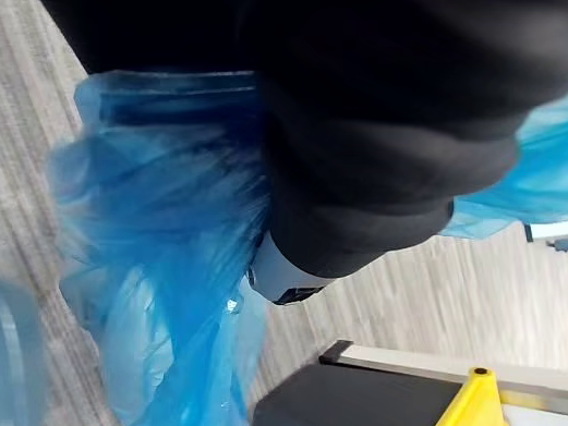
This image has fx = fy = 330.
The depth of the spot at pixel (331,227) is 93 mm.
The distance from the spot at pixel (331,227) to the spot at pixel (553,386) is 749 mm.
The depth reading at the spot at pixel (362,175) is 75 mm.
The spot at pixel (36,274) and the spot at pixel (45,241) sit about 53 mm from each other.
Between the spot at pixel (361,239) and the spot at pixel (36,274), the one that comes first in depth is the spot at pixel (361,239).
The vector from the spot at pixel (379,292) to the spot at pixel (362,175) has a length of 1104 mm.
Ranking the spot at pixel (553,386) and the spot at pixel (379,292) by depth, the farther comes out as the spot at pixel (379,292).
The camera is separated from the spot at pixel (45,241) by 525 mm.
